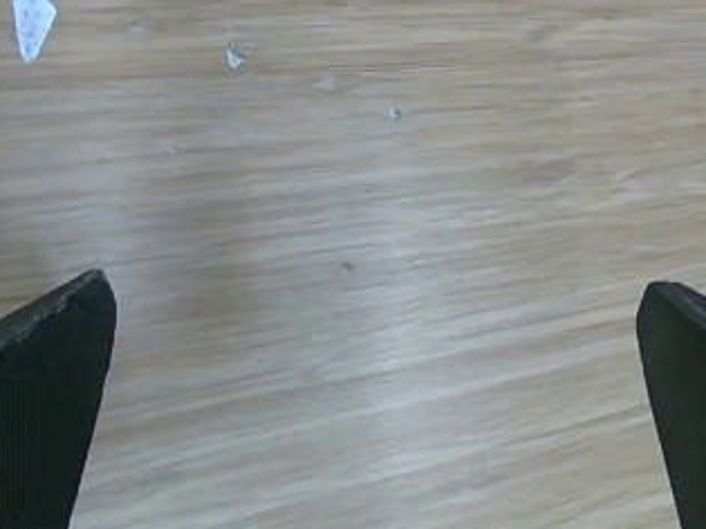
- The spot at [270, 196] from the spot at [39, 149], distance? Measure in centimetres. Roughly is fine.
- 5 cm
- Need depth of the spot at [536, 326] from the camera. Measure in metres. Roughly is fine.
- 0.25 m
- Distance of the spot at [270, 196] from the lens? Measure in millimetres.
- 221 mm
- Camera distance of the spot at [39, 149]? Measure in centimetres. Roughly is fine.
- 20 cm
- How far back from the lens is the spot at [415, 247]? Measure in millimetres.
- 237 mm
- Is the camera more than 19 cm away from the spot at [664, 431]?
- No
